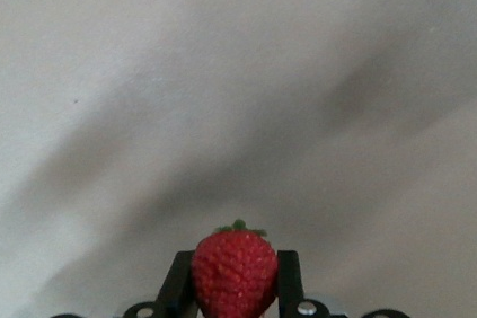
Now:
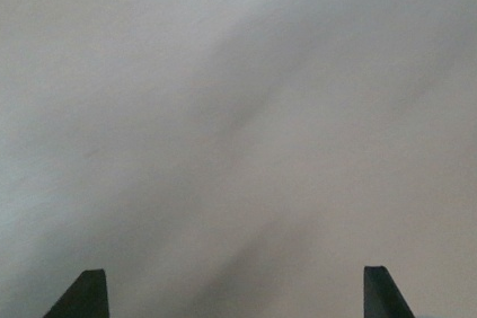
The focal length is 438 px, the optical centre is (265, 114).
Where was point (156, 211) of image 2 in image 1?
[134, 166]
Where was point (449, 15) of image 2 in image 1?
out of view
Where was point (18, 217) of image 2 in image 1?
[17, 150]
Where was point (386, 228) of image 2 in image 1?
[387, 229]
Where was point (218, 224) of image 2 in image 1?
[195, 190]
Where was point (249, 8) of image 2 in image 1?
out of view
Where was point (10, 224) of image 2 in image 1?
[12, 156]
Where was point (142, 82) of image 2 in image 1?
[113, 36]
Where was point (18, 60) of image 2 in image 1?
out of view
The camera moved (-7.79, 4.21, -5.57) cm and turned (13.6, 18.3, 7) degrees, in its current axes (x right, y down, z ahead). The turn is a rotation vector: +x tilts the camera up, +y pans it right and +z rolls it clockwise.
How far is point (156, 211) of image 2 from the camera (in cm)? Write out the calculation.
Match in image 1: (134, 166)
Lens distortion: small
Without the rotation = (134, 166) rotated by (-13.6, -18.3, -7) degrees = (-41, 327)
Disparity in x = -41 − 156 = -197 px
Pixels from centre = -41 − 265 = -306 px
Depth = (focal length × move right − pixels from centre × move ahead) ÷ disparity = (438 × (-7.79) − (-306) × (-5.57)) ÷ (-197) = (-3412.02 − 1704.42) ÷ (-197) = -5116.44 ÷ (-197) = 26.0 cm
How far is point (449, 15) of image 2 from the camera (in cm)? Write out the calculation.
Match in image 1: out of view, so can't triangulate
Depth by eye ≈ 27.4 cm
